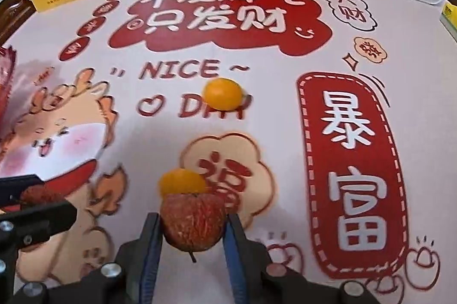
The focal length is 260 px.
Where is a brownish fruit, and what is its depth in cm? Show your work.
Position in the image: (192, 217)
Edge pixels: (163, 223), (224, 222)
Apparent size = √((224 - 163)² + (223 - 222)²) = 61 px
True size ≈ 2.7 cm
Distance = focal length × true size / apparent size = 260 × 2.7 / 61 = 11.5 cm
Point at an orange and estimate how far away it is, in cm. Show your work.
Position in the image: (223, 93)
Edge pixels: (203, 91), (243, 98)
Apparent size = √((243 - 203)² + (98 - 91)²) = 41 px
True size ≈ 3.6 cm
Distance = focal length × true size / apparent size = 260 × 3.6 / 41 = 22.8 cm
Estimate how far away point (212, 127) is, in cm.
23.8
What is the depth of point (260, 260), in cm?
8.7
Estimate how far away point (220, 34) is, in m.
0.319
